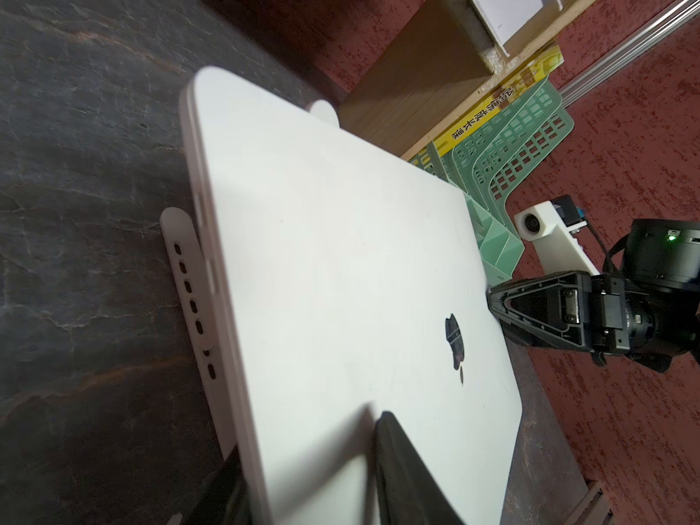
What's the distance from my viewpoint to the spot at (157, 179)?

21.4 centimetres

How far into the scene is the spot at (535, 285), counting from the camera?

29.0 centimetres

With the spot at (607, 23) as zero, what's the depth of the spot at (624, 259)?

-32.6 centimetres

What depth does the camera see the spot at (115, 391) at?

14.5 centimetres

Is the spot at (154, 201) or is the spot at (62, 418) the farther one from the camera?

the spot at (154, 201)

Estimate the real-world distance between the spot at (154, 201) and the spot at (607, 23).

91.6 centimetres

